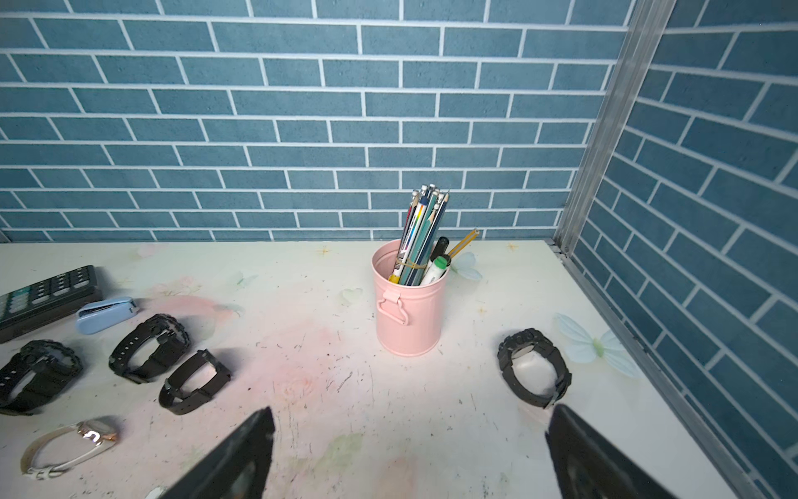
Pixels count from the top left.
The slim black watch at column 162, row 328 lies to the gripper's left.
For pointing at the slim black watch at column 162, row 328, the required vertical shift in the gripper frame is down.
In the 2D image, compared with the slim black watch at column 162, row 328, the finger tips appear lower.
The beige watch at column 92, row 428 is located 0.405 metres from the end effector's fingertips.
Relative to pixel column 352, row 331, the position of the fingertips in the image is lower.
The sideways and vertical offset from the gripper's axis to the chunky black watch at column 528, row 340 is 0.151 metres right and 0.149 metres down.
